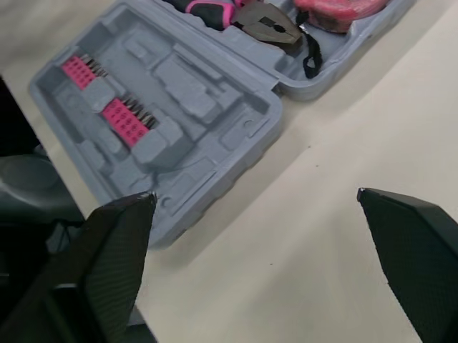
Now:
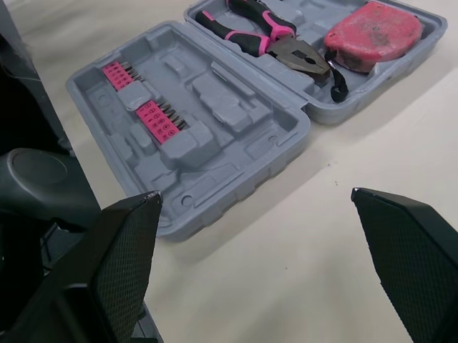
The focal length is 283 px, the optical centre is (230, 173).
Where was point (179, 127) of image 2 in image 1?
[148, 125]
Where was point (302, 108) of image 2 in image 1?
[273, 89]
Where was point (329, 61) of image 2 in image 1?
[301, 25]
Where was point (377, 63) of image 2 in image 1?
[354, 22]
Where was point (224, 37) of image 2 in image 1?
[184, 10]
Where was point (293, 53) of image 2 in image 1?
[260, 21]
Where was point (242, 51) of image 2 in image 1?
[206, 25]
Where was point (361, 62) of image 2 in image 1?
[337, 22]
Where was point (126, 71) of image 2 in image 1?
[87, 66]
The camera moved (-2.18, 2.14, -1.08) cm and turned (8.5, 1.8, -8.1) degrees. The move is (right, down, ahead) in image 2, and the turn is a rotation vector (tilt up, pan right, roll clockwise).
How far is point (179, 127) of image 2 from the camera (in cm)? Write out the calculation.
In image 1: (148, 125)
Lens distortion: small
With the camera's turn undone = (148, 125) rotated by (-8.5, -1.8, 8.1) degrees = (144, 155)
Disparity in x = 144 - 179 = -35 px
Pixels from centre = 144 - 230 = -86 px
Depth = (focal length * move right - pixels from centre * move ahead) / disparity = (283 * (-2.18) - (-86) * (-1.08)) / (-35) = (-616.94 - 92.88) / (-35) = -709.82 / (-35) = 20.3 cm
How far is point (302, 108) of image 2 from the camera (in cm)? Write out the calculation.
In image 1: (273, 89)
Lens distortion: small
With the camera's turn undone = (273, 89) rotated by (-8.5, -1.8, 8.1) degrees = (271, 139)
Disparity in x = 271 - 302 = -31 px
Pixels from centre = 271 - 230 = 41 px
Depth = (focal length * move right - pixels from centre * move ahead) / disparity = (283 * (-2.18) - 41 * (-1.08)) / (-31) = (-616.94 - (-44.28)) / (-31) = -572.66 / (-31) = 18.5 cm
